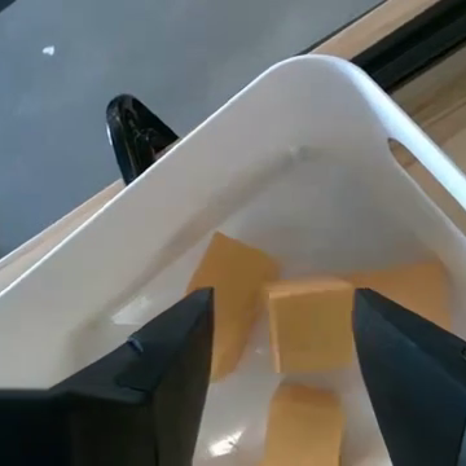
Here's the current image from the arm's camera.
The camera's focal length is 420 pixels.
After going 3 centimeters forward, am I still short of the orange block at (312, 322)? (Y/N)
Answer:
Y
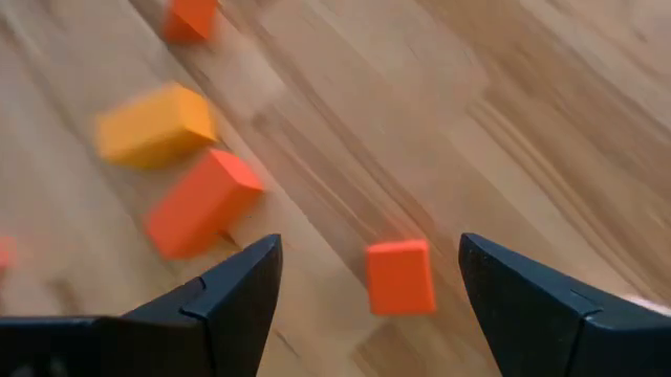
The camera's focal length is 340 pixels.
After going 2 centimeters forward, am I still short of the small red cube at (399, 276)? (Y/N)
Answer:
Y
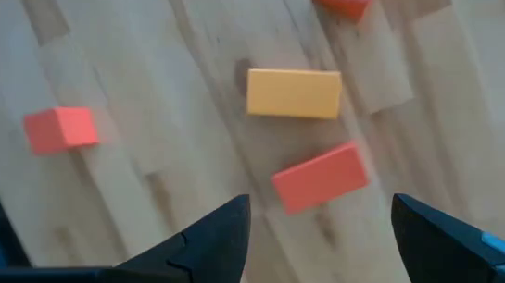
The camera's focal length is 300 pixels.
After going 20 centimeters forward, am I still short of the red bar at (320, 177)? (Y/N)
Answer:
N
